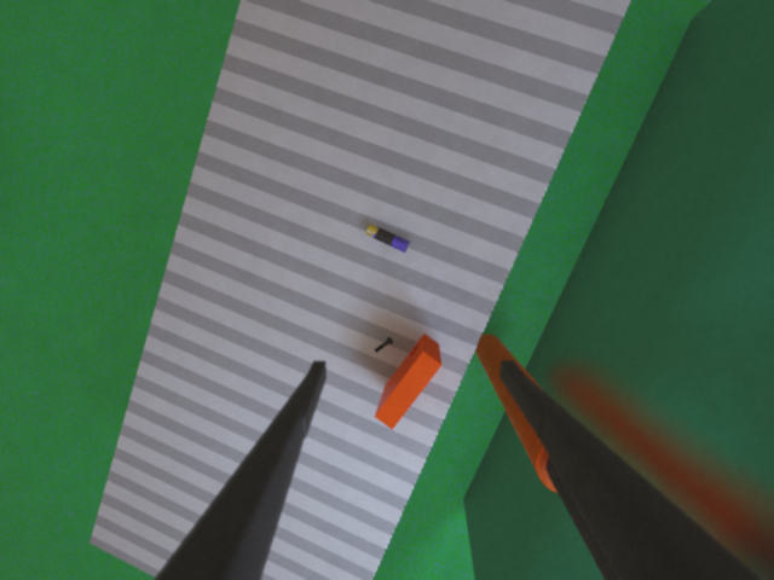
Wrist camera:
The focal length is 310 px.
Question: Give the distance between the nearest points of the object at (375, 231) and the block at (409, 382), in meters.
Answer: around 0.13m

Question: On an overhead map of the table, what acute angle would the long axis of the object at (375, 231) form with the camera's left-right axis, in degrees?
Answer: around 25 degrees

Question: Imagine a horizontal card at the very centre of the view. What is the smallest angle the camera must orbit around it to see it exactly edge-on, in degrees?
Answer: around 81 degrees

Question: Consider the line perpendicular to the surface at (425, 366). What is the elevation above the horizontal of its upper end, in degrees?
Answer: around 90 degrees

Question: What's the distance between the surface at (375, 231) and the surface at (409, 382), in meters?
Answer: around 0.22m

